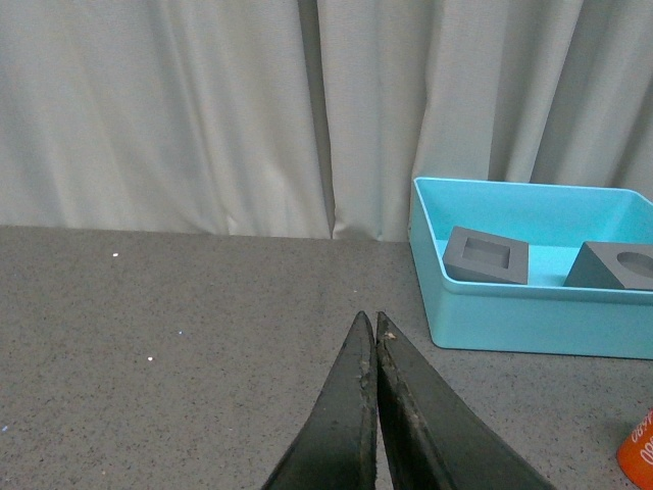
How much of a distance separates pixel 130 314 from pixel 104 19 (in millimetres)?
349

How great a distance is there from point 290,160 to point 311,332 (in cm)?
24.6

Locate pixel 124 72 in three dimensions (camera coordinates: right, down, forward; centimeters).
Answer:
(-25.1, -22.3, 50.5)

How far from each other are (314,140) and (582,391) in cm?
42.8

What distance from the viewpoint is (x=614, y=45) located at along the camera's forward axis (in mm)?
496

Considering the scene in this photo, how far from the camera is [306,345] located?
0.455m

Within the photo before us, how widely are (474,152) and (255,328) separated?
0.376 metres

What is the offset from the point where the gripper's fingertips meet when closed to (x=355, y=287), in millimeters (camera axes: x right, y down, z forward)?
(29, 29, 441)

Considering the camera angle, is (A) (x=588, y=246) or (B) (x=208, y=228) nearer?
(A) (x=588, y=246)

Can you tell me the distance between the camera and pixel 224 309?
49.9 cm

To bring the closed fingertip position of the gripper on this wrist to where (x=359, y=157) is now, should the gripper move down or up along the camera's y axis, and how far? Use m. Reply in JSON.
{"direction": "up", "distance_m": 0.144}

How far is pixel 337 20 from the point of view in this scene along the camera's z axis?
454mm

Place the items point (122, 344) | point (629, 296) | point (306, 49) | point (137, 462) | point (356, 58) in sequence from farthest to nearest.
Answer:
point (306, 49) > point (356, 58) > point (122, 344) > point (629, 296) > point (137, 462)

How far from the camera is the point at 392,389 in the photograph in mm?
78

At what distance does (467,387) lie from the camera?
414 mm

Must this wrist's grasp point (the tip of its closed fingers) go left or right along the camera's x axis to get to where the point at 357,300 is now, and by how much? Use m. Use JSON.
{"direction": "right", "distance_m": 0.030}

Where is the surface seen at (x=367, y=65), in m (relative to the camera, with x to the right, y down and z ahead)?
(0.051, -0.223, 0.488)

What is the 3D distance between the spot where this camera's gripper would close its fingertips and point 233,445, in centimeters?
31.0

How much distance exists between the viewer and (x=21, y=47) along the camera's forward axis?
50.2 cm

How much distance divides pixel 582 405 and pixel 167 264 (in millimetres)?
523

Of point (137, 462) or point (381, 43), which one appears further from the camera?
point (381, 43)

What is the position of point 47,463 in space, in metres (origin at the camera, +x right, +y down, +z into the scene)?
(-0.232, 0.177, 0.337)

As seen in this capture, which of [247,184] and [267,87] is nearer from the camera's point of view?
[267,87]

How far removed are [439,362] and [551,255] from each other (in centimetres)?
30.7

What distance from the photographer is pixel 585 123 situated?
549mm

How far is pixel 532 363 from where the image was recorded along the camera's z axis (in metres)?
0.441

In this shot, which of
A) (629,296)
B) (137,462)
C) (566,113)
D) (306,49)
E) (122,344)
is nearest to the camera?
(137,462)
